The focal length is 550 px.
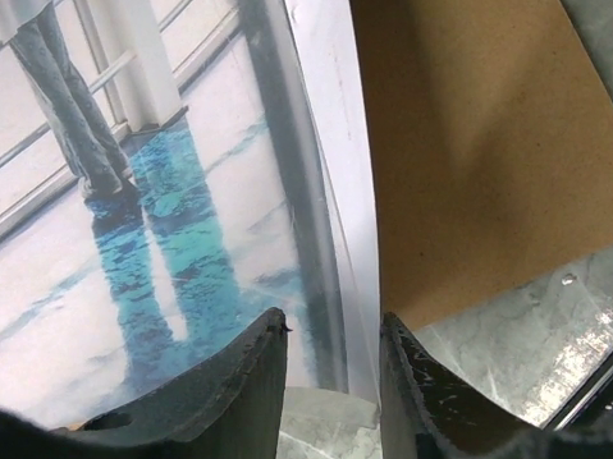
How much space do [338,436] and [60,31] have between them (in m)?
0.192

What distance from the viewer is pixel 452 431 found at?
70mm

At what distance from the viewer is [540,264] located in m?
0.172

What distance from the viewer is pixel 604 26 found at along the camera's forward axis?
0.158m

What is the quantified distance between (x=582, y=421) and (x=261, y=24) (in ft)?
0.569

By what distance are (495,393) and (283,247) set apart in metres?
0.092

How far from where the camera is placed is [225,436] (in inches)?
3.04

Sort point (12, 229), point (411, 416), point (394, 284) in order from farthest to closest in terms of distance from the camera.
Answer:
point (12, 229), point (394, 284), point (411, 416)

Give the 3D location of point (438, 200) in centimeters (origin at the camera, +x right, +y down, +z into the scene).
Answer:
(4.4, -1.0, 18.1)

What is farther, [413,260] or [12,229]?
[12,229]

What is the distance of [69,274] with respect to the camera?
9.64 inches

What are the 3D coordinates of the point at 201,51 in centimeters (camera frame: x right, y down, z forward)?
(-3.7, -6.3, 20.3)

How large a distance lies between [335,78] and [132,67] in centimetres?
8.3

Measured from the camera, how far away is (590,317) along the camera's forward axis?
0.171m

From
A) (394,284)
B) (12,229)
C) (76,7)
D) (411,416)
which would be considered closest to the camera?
(411,416)

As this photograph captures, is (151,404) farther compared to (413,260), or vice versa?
(413,260)

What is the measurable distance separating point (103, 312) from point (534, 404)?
0.581ft

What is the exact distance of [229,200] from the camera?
0.209 meters

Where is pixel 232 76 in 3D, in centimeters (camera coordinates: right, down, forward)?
(-2.5, -5.4, 20.0)

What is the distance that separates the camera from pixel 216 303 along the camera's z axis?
0.718 feet

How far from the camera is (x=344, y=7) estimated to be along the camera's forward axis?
0.573 feet

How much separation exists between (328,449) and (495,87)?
0.491ft

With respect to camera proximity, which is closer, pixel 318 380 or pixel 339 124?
pixel 339 124
